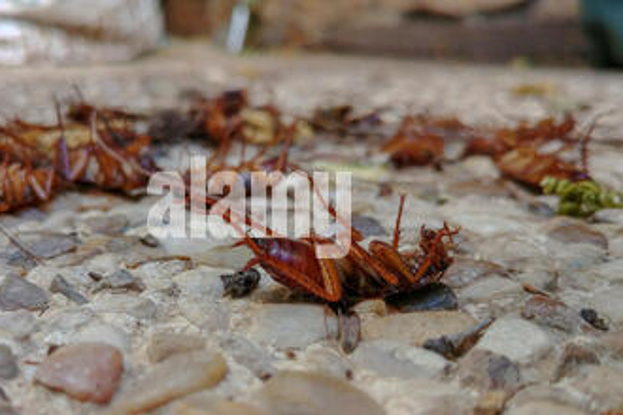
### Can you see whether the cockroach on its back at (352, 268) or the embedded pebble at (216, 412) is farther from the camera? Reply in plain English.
The cockroach on its back lies farther out.

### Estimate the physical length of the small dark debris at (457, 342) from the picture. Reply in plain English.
It's 11 mm long.

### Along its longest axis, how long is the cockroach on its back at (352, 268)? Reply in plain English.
close to 34 mm

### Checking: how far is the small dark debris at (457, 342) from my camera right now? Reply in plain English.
The camera is 158 mm from the small dark debris at (457, 342).

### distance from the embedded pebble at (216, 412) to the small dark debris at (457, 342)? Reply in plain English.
42 mm

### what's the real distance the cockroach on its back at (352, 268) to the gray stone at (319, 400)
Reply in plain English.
Estimated: 30 mm.

